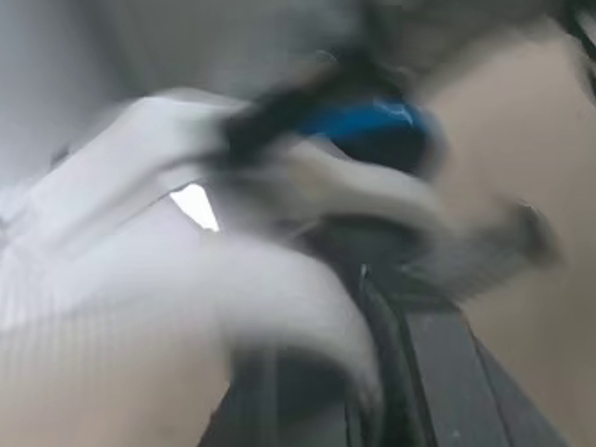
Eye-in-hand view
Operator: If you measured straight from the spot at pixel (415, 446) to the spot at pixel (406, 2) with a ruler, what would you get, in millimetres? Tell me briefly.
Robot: About 180 mm, straight-line.
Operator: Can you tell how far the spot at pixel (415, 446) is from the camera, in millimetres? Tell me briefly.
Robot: Estimated at 62 mm.
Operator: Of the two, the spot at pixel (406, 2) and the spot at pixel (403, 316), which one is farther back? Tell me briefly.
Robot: The spot at pixel (406, 2) is more distant.
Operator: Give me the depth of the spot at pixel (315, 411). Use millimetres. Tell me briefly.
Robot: It's roughly 64 mm from the lens.
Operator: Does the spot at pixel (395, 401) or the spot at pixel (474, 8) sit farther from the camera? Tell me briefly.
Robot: The spot at pixel (474, 8) is the farther one.
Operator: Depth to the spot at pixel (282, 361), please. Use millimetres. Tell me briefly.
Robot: About 71 mm from the camera.
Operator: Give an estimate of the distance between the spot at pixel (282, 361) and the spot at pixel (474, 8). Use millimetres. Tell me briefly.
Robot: Just about 185 mm.
